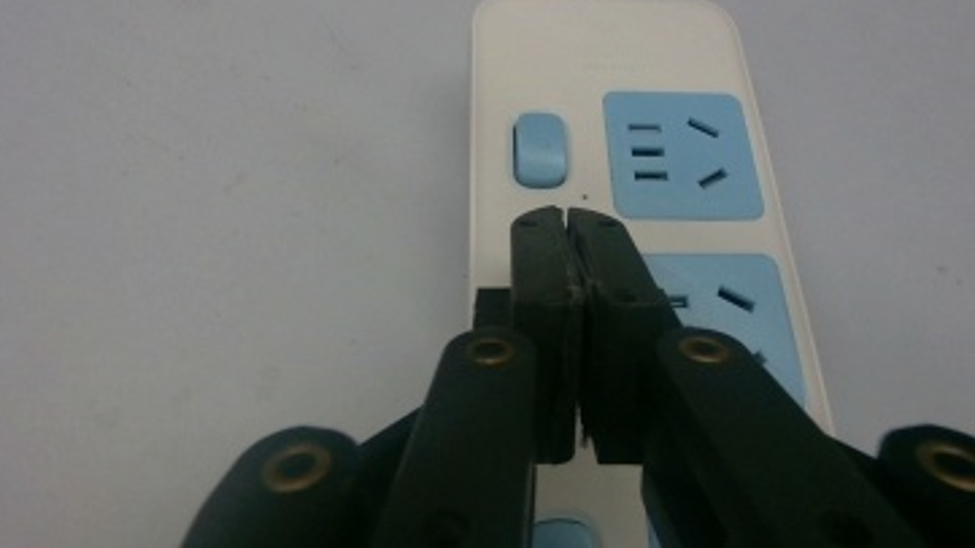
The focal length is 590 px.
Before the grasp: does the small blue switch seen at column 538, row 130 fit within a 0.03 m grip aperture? Yes
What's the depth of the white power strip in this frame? Around 0.137 m.
